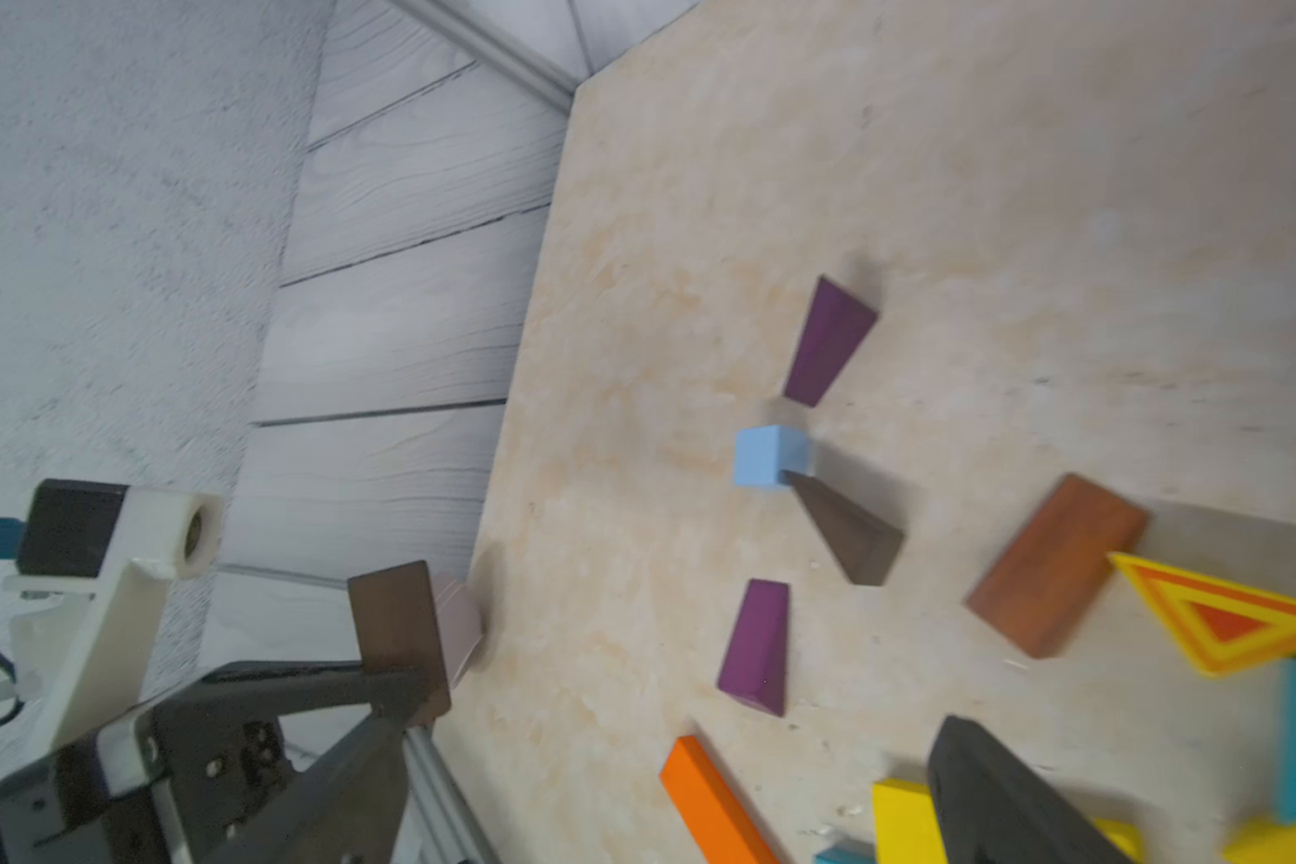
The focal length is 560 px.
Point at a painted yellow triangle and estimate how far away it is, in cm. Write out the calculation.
Pixel: (1231, 625)
Endpoints: (1220, 676), (1244, 586)
Apparent size = √((1244 - 1220)² + (676 - 586)²) = 93 px
Physical size ≈ 2.6 cm
Depth = focal length × physical size / apparent size = 560 × 2.6 / 93 = 15.7 cm
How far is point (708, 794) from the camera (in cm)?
29.9
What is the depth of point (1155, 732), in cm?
18.6
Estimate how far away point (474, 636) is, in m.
0.53
